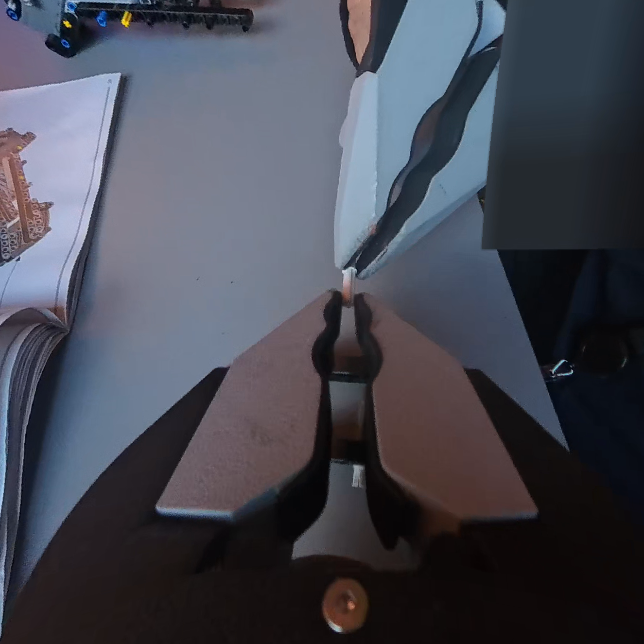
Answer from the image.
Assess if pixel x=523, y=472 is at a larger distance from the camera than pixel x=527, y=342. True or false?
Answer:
False
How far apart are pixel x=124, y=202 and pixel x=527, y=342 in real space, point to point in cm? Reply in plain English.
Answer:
Estimated: 23.6 centimetres.
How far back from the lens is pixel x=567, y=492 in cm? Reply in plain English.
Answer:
Approximately 6.4 centimetres.
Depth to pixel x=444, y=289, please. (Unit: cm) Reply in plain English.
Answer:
Roughly 19.2 centimetres.
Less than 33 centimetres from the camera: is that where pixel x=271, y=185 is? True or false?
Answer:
True
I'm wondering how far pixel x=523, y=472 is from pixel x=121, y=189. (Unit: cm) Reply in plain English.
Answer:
Approximately 26.1 centimetres.
